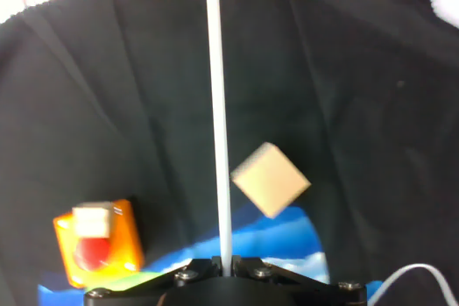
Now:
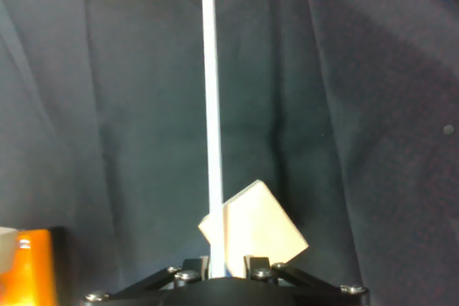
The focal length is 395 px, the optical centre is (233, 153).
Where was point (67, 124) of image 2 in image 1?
[122, 121]
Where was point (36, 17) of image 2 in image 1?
[83, 42]
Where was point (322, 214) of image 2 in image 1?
[317, 159]
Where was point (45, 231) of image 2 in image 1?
[126, 201]
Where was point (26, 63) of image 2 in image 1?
[83, 79]
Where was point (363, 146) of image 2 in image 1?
[341, 106]
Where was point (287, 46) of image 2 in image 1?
[277, 38]
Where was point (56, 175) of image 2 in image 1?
[122, 159]
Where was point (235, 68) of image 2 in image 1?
[240, 61]
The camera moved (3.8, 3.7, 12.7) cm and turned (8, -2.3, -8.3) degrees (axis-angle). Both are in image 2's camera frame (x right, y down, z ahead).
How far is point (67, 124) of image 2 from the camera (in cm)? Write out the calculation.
Match in image 1: (122, 121)
Lens distortion: small
Corrected for the turn = (122, 121) rotated by (-8, 2.3, 8.3) degrees = (141, 162)
Disparity in x = 141 − 67 = 74 px
Pixels from centre = 141 − 233 = -92 px
Depth = (focal length × move right − pixels from centre × move ahead) ÷ disparity = (395 × 3.8 − (-92) × 12.7) ÷ 74 = (1501 − (-1168.4)) ÷ 74 = 2669.4 ÷ 74 = 36.1 cm
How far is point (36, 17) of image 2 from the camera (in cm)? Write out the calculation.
Match in image 1: (83, 42)
Lens distortion: small
Corrected for the turn = (83, 42) rotated by (-8, 2.3, 8.3) degrees = (118, 82)
Disparity in x = 118 − 36 = 82 px
Pixels from centre = 118 − 233 = -115 px
Depth = (focal length × move right − pixels from centre × move ahead) ÷ disparity = (395 × 3.8 − (-115) × 12.7) ÷ 82 = (1501 − (-1460.5)) ÷ 82 = 2961.5 ÷ 82 = 36.1 cm
